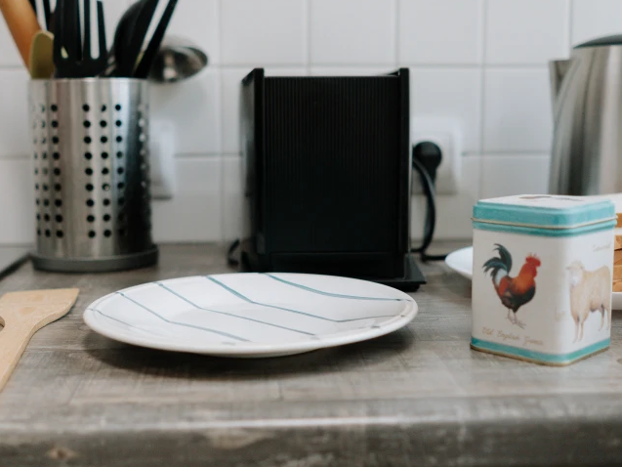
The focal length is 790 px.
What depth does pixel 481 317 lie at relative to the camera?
1.81 feet

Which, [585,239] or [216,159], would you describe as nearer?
[585,239]

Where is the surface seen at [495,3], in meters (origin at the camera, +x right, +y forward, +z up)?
(0.24, 1.02, 0.30)

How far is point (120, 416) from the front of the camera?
0.44m

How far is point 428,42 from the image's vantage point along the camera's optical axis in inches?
40.3

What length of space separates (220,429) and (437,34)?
0.73m

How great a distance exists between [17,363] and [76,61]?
1.30 feet

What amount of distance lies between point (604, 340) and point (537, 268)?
0.28 feet

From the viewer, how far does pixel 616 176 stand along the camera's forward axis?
87 centimetres

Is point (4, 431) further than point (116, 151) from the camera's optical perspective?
No

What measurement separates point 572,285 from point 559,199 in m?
0.06

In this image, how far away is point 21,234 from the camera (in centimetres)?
103

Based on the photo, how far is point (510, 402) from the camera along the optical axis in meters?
0.46

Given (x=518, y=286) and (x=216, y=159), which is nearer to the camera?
(x=518, y=286)

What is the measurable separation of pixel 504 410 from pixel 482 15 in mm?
701

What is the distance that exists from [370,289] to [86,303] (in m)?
0.26

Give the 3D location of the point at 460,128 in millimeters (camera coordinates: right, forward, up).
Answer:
(197, 1041, 139)

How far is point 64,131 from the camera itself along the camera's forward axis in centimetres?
82

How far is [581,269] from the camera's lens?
20.4 inches

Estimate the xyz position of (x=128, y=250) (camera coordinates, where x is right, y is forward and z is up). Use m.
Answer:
(-0.20, 0.86, -0.02)

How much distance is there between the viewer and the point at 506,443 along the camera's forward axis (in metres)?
0.44

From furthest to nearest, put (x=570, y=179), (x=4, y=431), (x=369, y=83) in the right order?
(x=570, y=179)
(x=369, y=83)
(x=4, y=431)

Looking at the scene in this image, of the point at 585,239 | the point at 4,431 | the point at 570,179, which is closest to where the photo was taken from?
the point at 4,431
